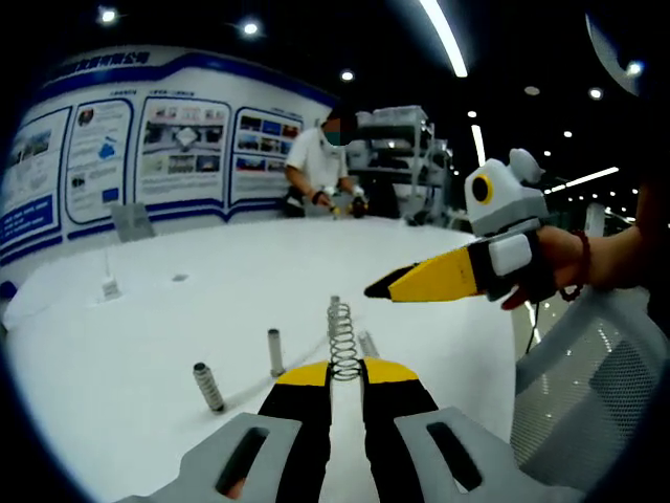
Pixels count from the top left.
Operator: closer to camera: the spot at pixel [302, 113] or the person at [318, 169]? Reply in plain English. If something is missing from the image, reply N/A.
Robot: It looks like the person at [318, 169] is nearer.
